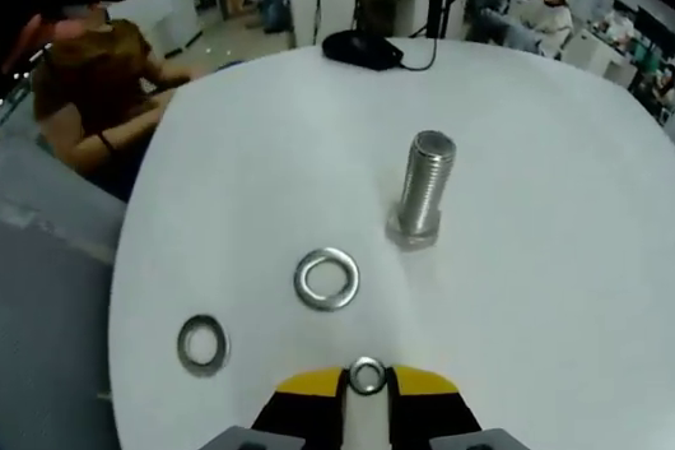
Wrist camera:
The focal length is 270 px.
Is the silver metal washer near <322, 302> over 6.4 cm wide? No
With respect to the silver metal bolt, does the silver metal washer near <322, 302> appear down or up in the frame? Down
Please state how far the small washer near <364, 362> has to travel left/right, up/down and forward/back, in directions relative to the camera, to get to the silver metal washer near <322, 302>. Left 2.2 cm, up 2.8 cm, forward 1.4 cm
